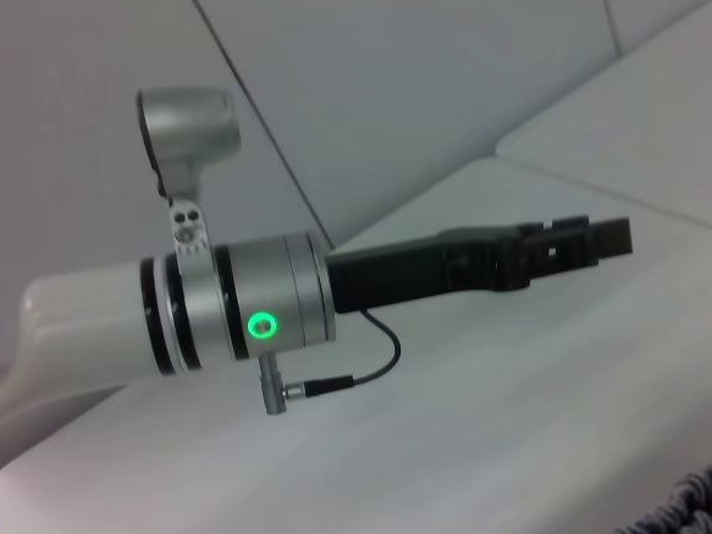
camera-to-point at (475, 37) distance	75.4 centimeters.
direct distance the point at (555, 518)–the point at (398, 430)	13.5 centimeters.
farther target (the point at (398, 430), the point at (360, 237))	The point at (360, 237).
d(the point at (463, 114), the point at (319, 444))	40.6 centimeters.
